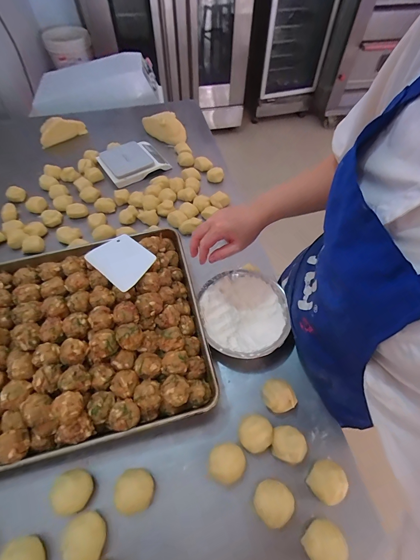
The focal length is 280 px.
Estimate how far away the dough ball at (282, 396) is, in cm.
49.7
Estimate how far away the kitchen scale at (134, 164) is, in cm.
86.6
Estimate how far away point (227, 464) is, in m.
0.420
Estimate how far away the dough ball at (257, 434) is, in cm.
46.1
